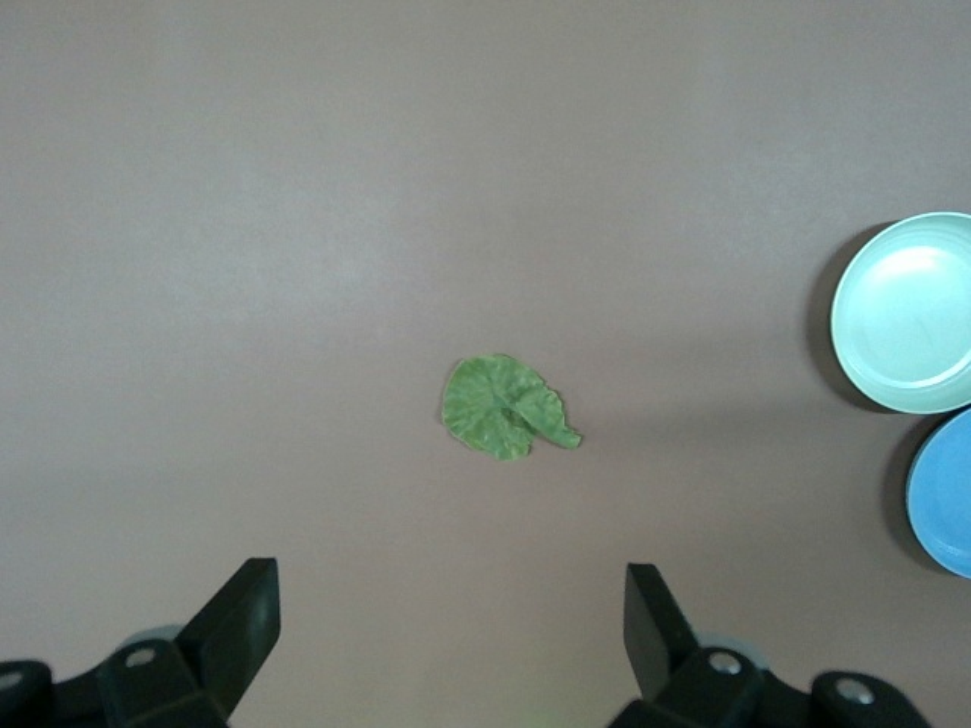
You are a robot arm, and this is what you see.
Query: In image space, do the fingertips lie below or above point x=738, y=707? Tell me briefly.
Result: In the image, the fingertips are above point x=738, y=707.
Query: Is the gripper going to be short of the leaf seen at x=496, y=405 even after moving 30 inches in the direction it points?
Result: no
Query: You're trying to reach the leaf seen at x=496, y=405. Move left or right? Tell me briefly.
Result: Right, no doubt.
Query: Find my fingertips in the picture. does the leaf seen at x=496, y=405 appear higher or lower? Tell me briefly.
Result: The leaf seen at x=496, y=405 is higher in the picture.
